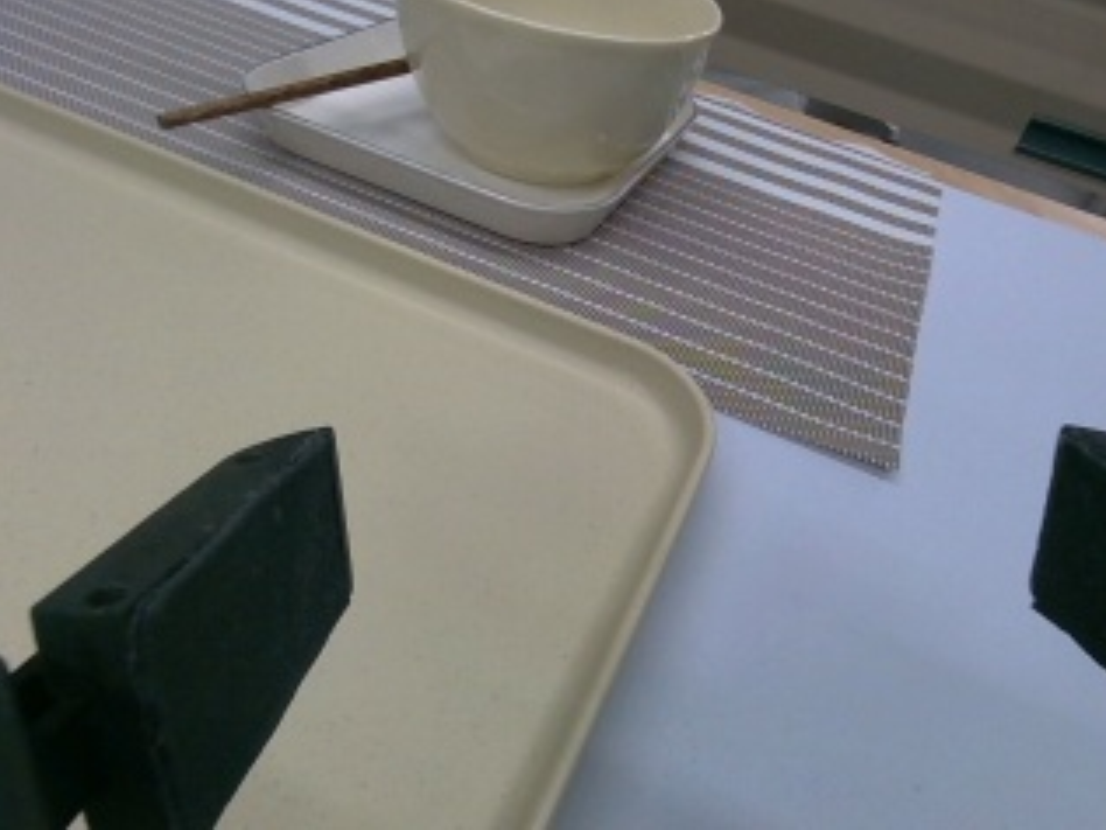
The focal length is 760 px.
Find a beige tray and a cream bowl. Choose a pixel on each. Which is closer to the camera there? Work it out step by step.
Beige tray: at (145, 320), depth ≈ 19.8 cm
Cream bowl: at (558, 68), depth ≈ 23.9 cm
Compare the depths: 19.8 < 23.9
Closer to the camera: beige tray
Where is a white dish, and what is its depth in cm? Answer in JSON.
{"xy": [505, 204], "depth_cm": 25.1}
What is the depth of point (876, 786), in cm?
14.7
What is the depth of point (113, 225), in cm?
22.4
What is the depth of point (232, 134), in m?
0.28
